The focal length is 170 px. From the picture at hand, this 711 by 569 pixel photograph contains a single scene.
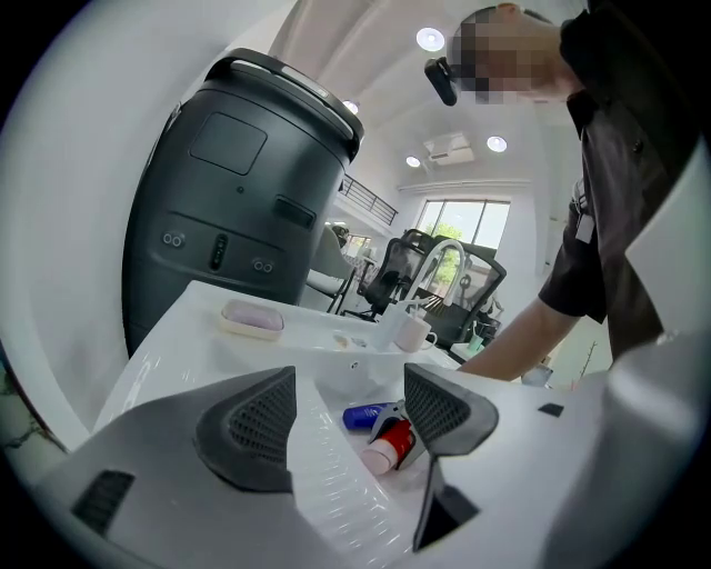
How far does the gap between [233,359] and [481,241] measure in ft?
18.00

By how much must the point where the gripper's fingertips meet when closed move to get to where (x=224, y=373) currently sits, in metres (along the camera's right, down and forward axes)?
(-0.195, 0.080, 0.088)

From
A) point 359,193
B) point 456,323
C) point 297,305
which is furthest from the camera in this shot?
point 359,193

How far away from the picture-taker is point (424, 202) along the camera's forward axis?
18.403ft

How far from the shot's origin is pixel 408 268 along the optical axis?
4.702 feet

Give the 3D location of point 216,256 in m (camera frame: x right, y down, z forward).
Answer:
(-0.314, -0.066, 0.328)

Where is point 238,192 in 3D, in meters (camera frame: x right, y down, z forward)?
(-0.253, -0.207, 0.309)

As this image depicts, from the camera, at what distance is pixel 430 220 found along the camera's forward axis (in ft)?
17.90

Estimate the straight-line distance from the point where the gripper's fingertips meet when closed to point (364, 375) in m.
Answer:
0.30

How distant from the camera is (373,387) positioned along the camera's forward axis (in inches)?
15.27

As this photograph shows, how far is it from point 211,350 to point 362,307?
2296 mm

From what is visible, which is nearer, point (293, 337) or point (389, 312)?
point (293, 337)

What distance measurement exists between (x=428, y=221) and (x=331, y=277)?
18.977ft

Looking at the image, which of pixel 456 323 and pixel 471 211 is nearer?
pixel 456 323

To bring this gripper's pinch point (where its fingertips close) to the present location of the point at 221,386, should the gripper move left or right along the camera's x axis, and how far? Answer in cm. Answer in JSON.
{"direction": "left", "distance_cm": 6.1}

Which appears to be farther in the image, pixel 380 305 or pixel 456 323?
pixel 380 305

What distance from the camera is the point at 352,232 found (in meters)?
6.39

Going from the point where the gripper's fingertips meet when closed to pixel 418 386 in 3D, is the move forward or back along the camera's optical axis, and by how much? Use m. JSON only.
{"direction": "back", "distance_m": 0.036}

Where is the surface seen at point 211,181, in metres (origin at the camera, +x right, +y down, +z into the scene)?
(-0.303, -0.225, 0.269)

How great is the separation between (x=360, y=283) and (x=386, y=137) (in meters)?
5.51

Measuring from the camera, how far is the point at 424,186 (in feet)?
16.90

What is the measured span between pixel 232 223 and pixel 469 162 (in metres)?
6.27

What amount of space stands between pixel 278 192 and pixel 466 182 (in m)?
5.77

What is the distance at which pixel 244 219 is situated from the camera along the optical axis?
13.34 inches

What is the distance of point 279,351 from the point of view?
253 millimetres

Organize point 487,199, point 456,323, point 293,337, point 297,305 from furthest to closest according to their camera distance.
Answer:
point 487,199, point 456,323, point 297,305, point 293,337

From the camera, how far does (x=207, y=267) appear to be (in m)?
0.32
